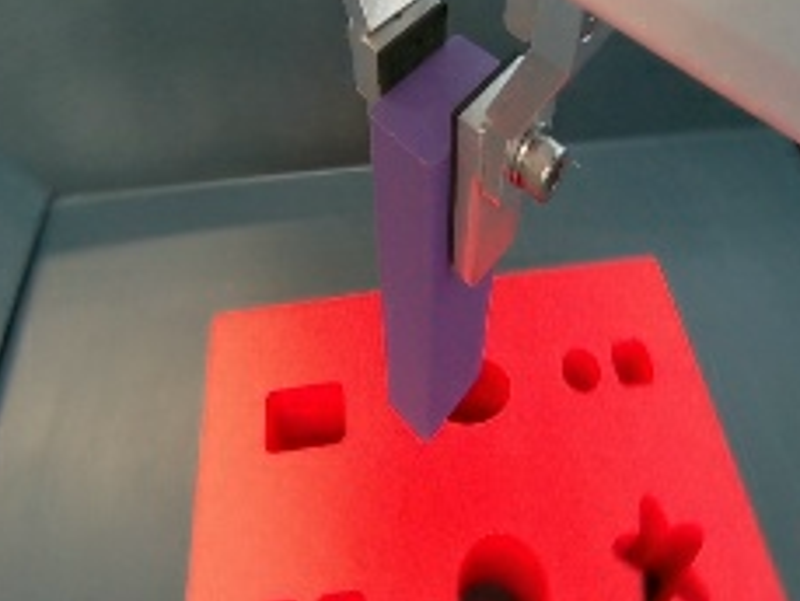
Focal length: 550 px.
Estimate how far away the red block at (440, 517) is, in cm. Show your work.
Real size ≈ 22.7 cm
Edge pixels: (197, 517), (752, 517)
Size in pixels = 752 - 197 = 555 px
Distance from the camera = focal length × real size / size in pixels = 550 × 22.7 / 555 = 22.5 cm
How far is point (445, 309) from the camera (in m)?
0.16
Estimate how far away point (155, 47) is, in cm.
32.7
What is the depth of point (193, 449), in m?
0.29
